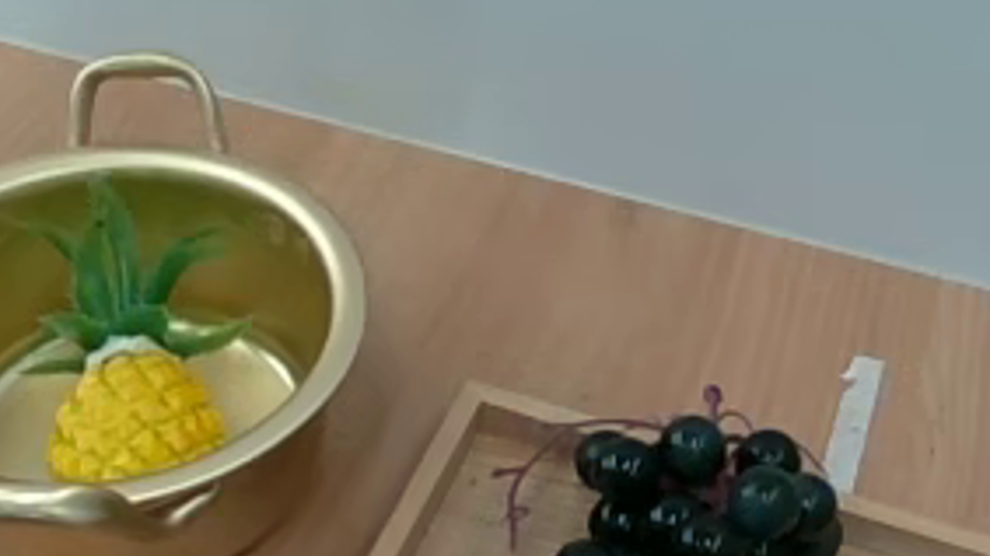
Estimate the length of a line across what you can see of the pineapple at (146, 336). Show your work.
Actual span ≈ 6.7 cm
Endpoints: (46, 329), (228, 342)
Apparent span = sqrt((228 - 46)^2 + (342 - 329)^2) = 182 px
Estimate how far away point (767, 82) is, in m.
0.516
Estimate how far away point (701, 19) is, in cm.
50.7
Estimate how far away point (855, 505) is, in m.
0.441
